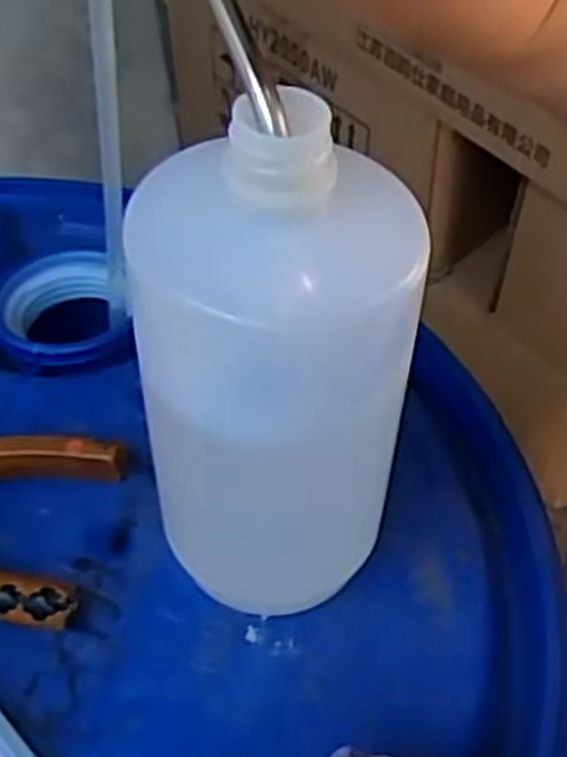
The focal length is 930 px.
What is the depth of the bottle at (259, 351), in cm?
30.9
